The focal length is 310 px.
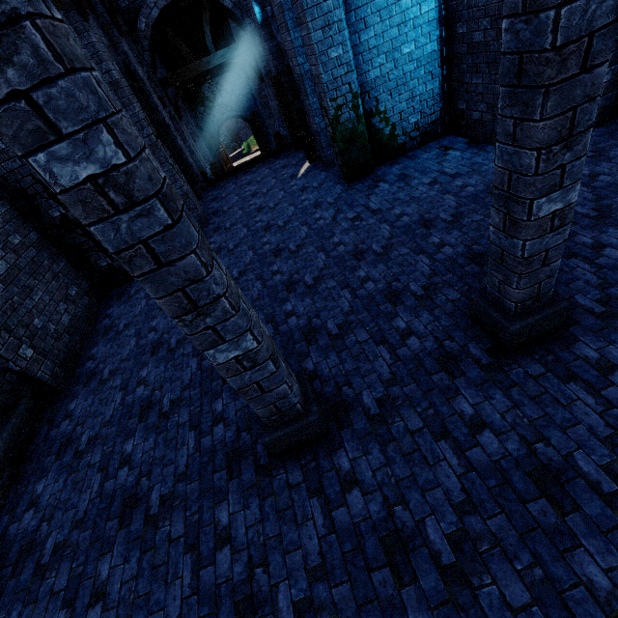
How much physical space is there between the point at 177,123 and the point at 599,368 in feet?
54.6

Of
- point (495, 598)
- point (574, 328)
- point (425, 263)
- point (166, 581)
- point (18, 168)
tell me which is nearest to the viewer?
point (495, 598)

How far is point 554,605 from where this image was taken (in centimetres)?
228

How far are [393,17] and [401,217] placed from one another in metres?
4.68

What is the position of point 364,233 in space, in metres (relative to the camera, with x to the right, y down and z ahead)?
(1.21, -1.65, 6.72)

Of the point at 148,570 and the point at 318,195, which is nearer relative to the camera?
the point at 148,570

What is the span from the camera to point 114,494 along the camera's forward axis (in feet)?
13.7

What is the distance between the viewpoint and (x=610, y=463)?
273 cm

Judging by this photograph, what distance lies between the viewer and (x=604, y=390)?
10.3ft

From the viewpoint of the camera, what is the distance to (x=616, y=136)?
6.16 m

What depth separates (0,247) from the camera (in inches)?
251

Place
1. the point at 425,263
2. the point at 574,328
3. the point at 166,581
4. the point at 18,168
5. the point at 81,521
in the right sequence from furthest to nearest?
the point at 18,168 > the point at 425,263 > the point at 81,521 > the point at 574,328 > the point at 166,581

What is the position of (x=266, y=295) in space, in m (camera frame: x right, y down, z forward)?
(-0.87, -0.27, 6.29)

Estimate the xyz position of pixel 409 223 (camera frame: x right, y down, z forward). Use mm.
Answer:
(2093, -1773, 6410)

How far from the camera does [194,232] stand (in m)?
2.18

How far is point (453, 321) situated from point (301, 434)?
2.59m

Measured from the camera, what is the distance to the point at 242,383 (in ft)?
9.66

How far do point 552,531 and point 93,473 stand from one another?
18.4 feet

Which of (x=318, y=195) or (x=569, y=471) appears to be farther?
(x=318, y=195)

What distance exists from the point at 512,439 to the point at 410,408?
101cm

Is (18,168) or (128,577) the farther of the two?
(18,168)

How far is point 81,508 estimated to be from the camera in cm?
420

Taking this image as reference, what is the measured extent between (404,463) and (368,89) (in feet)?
27.7
